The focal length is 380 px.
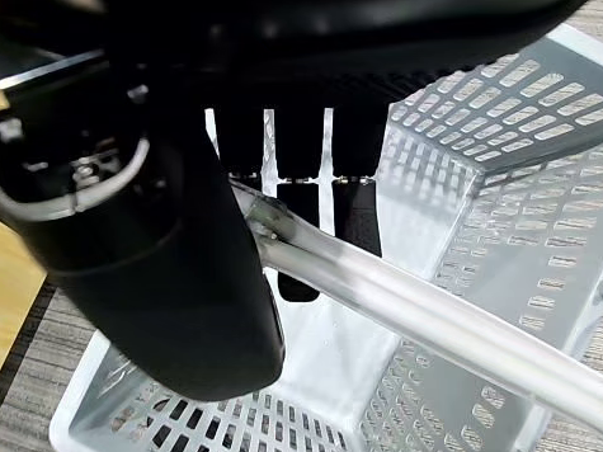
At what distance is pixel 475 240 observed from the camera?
15.65 inches

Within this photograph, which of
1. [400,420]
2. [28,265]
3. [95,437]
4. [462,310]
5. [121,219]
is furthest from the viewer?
[28,265]

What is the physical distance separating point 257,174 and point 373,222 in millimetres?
43

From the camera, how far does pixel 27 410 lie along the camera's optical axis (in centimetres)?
57.5

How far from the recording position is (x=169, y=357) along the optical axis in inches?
2.73

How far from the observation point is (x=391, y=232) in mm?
441

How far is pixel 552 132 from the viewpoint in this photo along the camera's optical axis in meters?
0.334

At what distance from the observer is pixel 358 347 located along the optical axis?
440 millimetres

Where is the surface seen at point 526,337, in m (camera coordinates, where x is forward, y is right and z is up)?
(0.113, 0.062, -0.031)

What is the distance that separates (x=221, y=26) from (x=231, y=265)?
3.5 centimetres

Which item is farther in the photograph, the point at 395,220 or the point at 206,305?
the point at 395,220

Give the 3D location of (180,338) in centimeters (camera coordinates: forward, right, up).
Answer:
(6.6, -2.1, -2.0)

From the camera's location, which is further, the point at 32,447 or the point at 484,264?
the point at 32,447

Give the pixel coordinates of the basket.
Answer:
[527, 165]

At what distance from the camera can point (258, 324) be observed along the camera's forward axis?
0.073m

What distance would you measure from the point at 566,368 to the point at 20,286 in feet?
2.044

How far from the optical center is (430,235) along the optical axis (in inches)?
17.48

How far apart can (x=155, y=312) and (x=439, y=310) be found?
7.9 cm
